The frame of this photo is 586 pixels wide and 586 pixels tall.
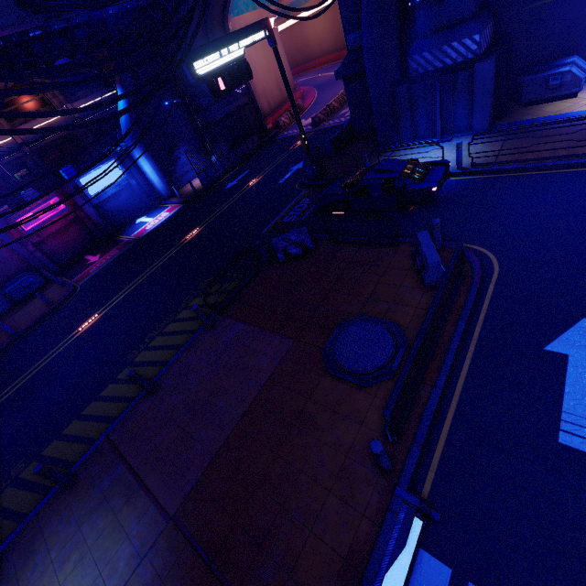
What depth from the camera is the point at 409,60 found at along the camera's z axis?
1361 cm

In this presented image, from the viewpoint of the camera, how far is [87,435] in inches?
364

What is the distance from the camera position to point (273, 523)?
219 inches

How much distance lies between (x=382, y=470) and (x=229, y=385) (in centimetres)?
458

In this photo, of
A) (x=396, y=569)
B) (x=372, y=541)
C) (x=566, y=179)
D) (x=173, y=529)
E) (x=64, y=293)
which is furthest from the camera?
(x=64, y=293)

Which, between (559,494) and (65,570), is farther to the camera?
(65,570)

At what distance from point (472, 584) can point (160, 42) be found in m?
33.3

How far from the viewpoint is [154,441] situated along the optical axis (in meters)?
7.90

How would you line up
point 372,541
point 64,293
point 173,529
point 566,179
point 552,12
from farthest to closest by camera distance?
point 64,293, point 552,12, point 566,179, point 173,529, point 372,541

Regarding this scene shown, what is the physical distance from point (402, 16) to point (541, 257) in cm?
1381

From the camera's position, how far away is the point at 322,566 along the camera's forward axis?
4.86m

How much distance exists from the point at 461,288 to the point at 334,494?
5835 mm

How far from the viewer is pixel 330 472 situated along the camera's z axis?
229 inches

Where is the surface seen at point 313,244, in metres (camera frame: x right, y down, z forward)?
(0.85, -2.01, 12.03)

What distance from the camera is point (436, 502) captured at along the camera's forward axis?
5062 mm

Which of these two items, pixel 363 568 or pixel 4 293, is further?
pixel 4 293

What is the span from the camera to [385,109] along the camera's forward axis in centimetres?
1500

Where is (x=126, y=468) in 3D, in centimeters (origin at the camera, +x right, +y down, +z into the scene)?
(-432, 456, 762)

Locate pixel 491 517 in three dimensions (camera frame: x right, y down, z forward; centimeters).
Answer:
(317, 359, 468)

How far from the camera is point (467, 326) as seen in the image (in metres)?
7.18

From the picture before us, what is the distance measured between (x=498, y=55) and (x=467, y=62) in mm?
1345

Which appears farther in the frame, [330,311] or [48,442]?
[48,442]

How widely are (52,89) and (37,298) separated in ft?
62.2
